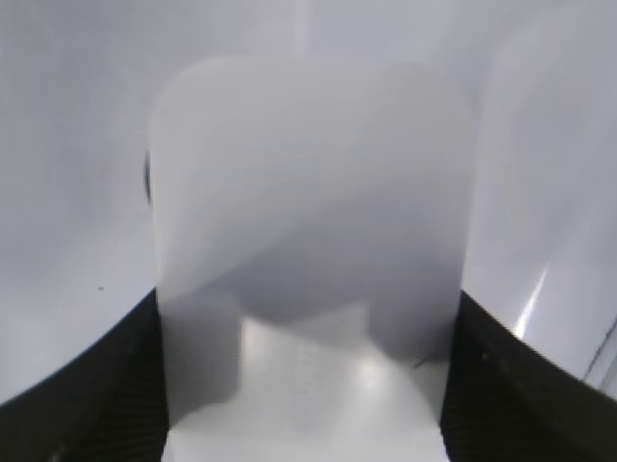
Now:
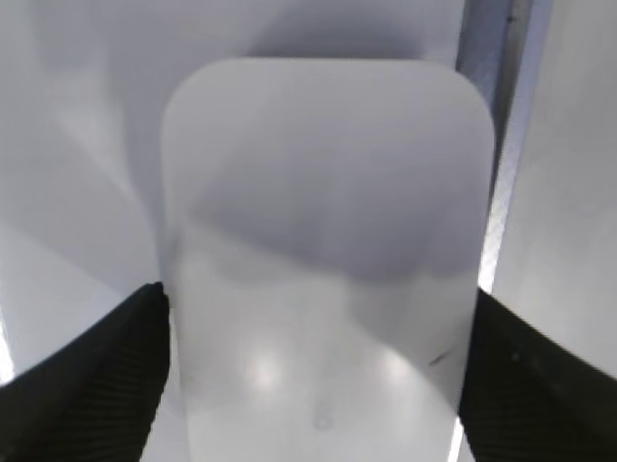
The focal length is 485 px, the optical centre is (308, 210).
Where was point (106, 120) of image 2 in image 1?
[495, 216]
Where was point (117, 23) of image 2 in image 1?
[526, 176]
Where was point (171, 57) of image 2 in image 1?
[541, 198]
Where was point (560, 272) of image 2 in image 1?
out of view
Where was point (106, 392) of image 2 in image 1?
on the gripper
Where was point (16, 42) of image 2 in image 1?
[476, 170]
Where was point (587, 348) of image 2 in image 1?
out of view
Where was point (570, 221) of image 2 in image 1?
out of view
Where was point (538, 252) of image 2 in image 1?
out of view
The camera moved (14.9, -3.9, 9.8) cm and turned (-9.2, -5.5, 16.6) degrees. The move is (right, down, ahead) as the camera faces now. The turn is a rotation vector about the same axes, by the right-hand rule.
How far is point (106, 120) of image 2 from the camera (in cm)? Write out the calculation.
Match in image 1: (495, 216)
Lens distortion: small
Without the rotation = (495, 216) rotated by (9.2, 5.5, -16.6) degrees = (536, 73)
Shift in x = 536 − 106 = 430 px
Pixels from centre = 536 − 308 = 228 px
Depth = (focal length × move right − pixels from centre × move ahead) / shift = (485 × 14.9 − 228 × 9.8) / 430 = (7226.5 − 2234.4) / 430 = 4992.1 / 430 = 11.6 cm
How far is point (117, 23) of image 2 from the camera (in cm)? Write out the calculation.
Match in image 1: (526, 176)
Lens distortion: small
Without the rotation = (526, 176) rotated by (9.2, 5.5, -16.6) degrees = (561, 19)
Shift in x = 561 − 117 = 444 px
Pixels from centre = 561 − 308 = 253 px
Depth = (focal length × move right − pixels from centre × move ahead) / shift = (485 × 14.9 − 253 × 9.8) / 444 = (7226.5 − 2479.4) / 444 = 4747.1 / 444 = 10.7 cm
